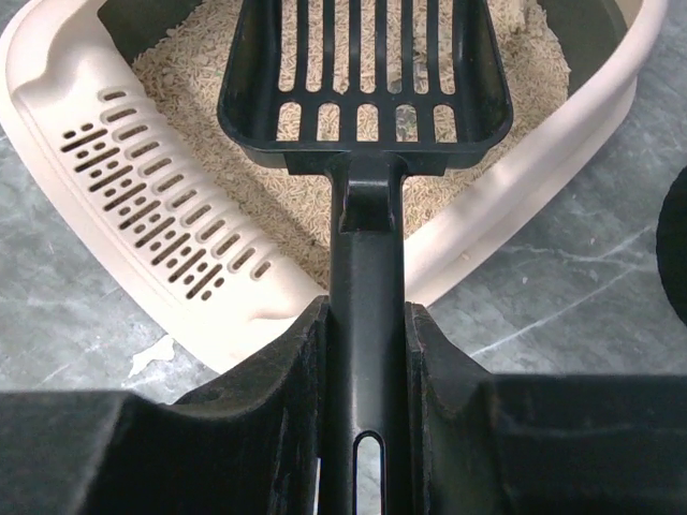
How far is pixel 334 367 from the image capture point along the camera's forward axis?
4.86 inches

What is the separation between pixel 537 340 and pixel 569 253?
0.070 metres

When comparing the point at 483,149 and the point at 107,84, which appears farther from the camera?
the point at 107,84

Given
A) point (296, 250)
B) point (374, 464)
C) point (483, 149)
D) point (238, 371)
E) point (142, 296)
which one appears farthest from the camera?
point (296, 250)

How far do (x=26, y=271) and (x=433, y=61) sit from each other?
32.1 cm

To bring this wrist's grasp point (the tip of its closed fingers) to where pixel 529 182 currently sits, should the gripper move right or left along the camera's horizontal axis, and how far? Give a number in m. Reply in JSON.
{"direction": "right", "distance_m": 0.089}

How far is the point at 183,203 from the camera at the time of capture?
0.278 m

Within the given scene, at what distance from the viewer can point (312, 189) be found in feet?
1.083

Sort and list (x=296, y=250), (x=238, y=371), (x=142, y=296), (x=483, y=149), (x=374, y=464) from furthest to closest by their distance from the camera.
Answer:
(x=296, y=250) → (x=142, y=296) → (x=483, y=149) → (x=374, y=464) → (x=238, y=371)

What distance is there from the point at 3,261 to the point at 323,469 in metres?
0.333

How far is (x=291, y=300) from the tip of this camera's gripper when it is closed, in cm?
12.5

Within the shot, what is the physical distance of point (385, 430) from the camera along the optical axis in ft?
0.375

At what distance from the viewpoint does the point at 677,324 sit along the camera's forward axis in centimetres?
33.2

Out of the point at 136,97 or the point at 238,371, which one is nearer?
the point at 238,371

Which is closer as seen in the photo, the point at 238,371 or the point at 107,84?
the point at 238,371

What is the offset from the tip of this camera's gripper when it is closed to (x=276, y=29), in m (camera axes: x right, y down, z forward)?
(-0.035, -0.104, 0.030)

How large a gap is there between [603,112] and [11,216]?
1.296ft

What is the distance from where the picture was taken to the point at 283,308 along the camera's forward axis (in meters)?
0.265

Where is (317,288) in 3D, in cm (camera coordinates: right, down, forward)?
(-1.5, 1.8, 28.2)

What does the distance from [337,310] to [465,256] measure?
159mm

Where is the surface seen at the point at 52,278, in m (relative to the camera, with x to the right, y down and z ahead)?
(-0.204, 0.015, 0.348)

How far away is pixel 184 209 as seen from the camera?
0.898 ft

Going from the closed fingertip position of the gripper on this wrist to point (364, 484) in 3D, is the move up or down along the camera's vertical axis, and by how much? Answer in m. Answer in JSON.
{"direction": "down", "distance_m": 0.038}

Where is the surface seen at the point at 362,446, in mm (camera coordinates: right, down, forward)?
(5, 47, 116)

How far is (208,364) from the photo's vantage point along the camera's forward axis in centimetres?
27.0

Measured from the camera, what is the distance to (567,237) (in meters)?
0.337

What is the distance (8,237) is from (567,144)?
37.4 cm
